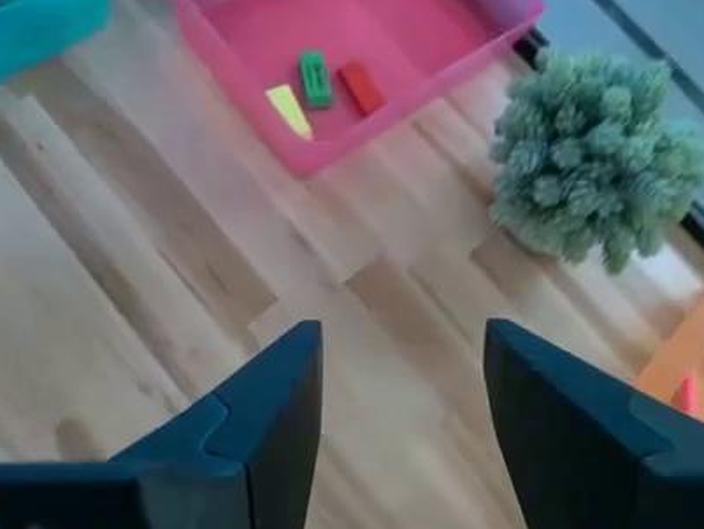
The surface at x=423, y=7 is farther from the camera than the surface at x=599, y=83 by 15.7 centimeters.
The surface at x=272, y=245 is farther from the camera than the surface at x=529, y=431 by 32.8 centimeters.
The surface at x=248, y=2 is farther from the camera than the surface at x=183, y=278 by 8.0 centimeters.
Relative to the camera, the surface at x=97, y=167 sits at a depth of 40.1 centimeters.
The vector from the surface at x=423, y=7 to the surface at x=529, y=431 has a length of 50.0 centimeters.
